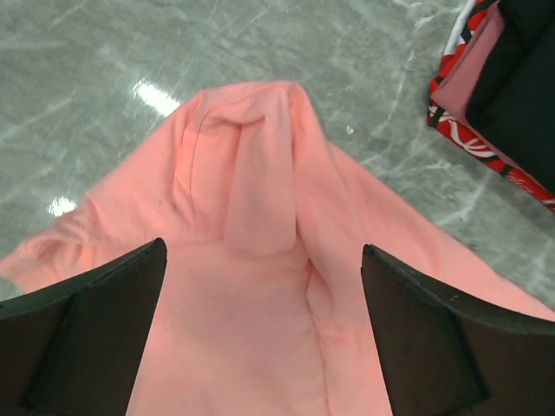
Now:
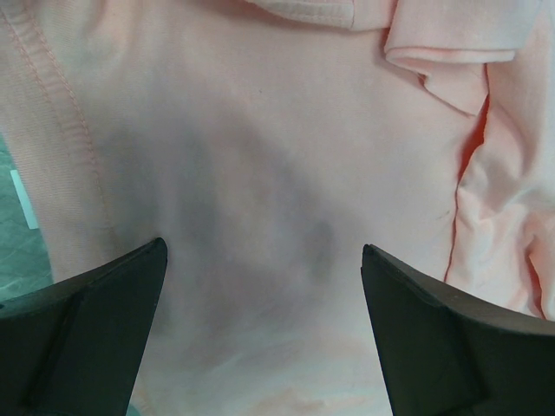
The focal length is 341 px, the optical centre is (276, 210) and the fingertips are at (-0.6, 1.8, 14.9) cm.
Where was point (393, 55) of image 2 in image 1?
[229, 247]
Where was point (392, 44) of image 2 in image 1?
[224, 243]
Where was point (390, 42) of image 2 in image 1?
[224, 242]
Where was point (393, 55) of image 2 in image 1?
[228, 246]
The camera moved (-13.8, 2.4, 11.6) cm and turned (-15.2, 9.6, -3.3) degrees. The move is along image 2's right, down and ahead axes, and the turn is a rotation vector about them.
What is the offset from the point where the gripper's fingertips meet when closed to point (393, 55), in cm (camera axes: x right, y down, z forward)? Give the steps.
Match in image 1: (229, 247)
Lens distortion: small
With the camera's turn undone = (229, 247) rotated by (15.2, -9.6, 3.3) degrees = (168, 151)
Shift in x = 168 - 393 = -225 px
Pixels from centre = 168 - 276 = -108 px
Depth = (focal length * move right - pixels from centre * move ahead) / shift = (341 * (-13.8) - (-108) * 11.6) / (-225) = (-4705.8 - (-1252.8)) / (-225) = -3453 / (-225) = 15.3 cm
Right of the camera: about 5.4 cm
Down from the camera: about -7.1 cm
From the fingertips = (right, down, depth) - fingertips = (5.4, -7.1, 15.3) - (-0.6, 1.8, 14.9) = (6.0, -8.9, 0.4) cm
Would the fingertips close on that exact spot? no
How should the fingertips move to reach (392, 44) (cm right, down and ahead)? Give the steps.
Match in image 1: (224, 243)
Lens distortion: small
With the camera's turn undone = (224, 243) rotated by (15.2, -9.6, 3.3) degrees = (163, 146)
Shift in x = 163 - 392 = -229 px
Pixels from centre = 163 - 276 = -113 px
Depth = (focal length * move right - pixels from centre * move ahead) / shift = (341 * (-13.8) - (-113) * 11.6) / (-229) = (-4705.8 - (-1310.8)) / (-229) = -3395 / (-229) = 14.8 cm
Right of the camera = (x - centre x) * depth / focal length = (392 - 276) * 14.8 / 341 = 5.0 cm
Down from the camera = (y - centre y) * depth / focal length = (44 - 210) * 14.8 / 341 = -7.2 cm
From the fingertips = (right, down, depth) - fingertips = (5.0, -7.2, 14.8) - (-0.6, 1.8, 14.9) = (5.6, -9.0, -0.1) cm
Would the fingertips close on that exact spot? no
